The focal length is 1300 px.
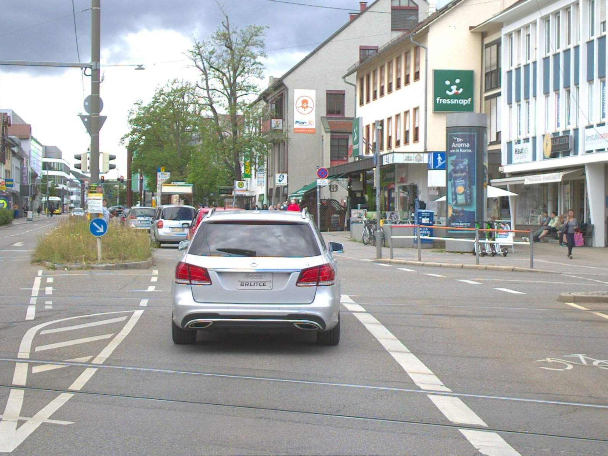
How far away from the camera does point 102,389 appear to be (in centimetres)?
1140

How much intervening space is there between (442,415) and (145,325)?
743 centimetres

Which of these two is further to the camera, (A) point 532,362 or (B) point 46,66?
(B) point 46,66

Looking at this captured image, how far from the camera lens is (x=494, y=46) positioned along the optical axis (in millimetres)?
62026

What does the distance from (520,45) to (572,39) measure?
746cm

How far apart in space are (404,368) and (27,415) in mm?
4359

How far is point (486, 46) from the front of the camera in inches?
2442

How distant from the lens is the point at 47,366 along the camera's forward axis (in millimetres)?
12793

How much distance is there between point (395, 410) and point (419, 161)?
48977mm

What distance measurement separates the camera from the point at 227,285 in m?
12.9

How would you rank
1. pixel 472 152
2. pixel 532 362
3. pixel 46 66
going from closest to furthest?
pixel 532 362 → pixel 46 66 → pixel 472 152

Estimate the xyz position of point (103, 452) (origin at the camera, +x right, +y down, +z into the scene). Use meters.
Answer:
(-1.29, 1.43, 8.34)

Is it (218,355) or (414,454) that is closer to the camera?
(414,454)

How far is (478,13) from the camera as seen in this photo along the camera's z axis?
62012 millimetres

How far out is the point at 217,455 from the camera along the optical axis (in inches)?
328

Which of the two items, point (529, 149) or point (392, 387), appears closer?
point (392, 387)

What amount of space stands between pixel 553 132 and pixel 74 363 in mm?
42864

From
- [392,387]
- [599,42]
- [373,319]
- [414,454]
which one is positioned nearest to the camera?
[414,454]

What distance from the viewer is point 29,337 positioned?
50.9ft

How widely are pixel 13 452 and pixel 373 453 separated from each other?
2.29 meters

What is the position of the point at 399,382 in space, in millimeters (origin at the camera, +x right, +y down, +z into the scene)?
(871, 1391, 11809)

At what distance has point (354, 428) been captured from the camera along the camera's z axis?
9457mm

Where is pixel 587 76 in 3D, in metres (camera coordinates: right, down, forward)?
(10.87, -5.77, 50.01)
